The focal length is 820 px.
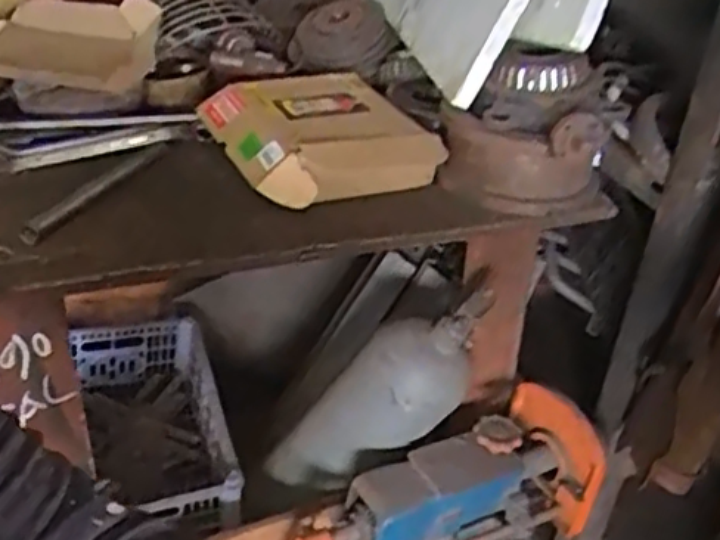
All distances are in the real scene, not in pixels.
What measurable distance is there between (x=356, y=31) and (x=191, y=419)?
2.417ft

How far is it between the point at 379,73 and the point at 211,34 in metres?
0.304

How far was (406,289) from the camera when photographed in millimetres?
1319

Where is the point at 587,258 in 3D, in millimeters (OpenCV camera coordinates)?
(380, -18, 1374)

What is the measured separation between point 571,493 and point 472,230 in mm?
450

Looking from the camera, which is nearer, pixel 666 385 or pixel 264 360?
pixel 666 385

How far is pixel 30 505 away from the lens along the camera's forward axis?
0.355 m

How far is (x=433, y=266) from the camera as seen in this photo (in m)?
1.263

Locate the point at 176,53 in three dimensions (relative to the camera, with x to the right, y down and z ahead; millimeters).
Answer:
(-304, -357, 1355)

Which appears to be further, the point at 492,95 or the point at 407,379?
the point at 407,379

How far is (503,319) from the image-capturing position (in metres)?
1.153

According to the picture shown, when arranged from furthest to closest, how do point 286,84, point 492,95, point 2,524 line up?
1. point 286,84
2. point 492,95
3. point 2,524

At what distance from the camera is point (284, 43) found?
1319 millimetres

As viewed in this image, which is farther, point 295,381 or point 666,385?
point 295,381

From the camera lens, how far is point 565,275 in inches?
57.89

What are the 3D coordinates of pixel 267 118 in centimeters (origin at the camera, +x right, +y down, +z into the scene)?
(-12.5, -20.4, 110.9)

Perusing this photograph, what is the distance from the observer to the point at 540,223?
3.383 ft

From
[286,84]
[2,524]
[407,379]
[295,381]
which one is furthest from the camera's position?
[295,381]

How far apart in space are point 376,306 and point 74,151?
561 millimetres

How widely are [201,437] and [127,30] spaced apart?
696 mm

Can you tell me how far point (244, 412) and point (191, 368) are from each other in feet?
0.975

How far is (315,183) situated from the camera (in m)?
0.980

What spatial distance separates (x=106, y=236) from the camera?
42.48 inches
